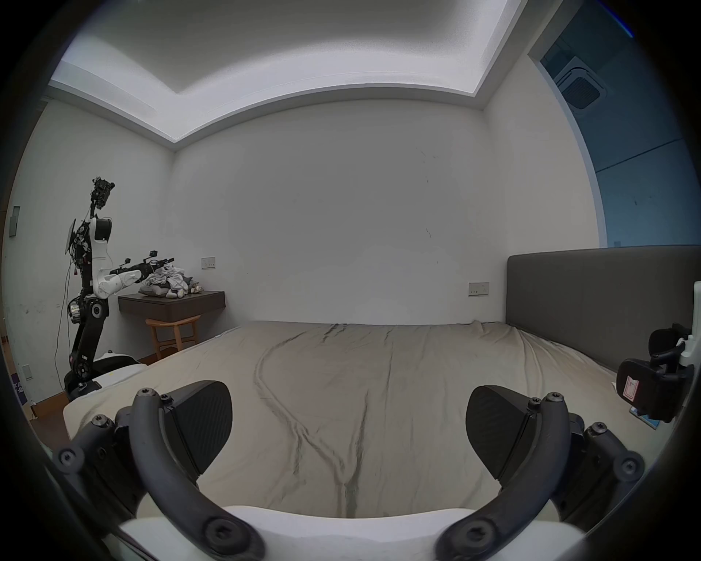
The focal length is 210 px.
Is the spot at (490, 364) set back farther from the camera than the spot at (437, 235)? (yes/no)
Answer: no
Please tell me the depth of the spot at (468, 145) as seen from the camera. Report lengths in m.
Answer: ~1.3 meters
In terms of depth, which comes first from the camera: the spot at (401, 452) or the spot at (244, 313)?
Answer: the spot at (401, 452)
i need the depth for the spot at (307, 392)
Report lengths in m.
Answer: ~0.6 meters
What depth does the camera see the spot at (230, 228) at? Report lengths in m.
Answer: ~1.5 meters
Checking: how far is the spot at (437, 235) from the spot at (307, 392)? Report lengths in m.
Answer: ~1.2 meters
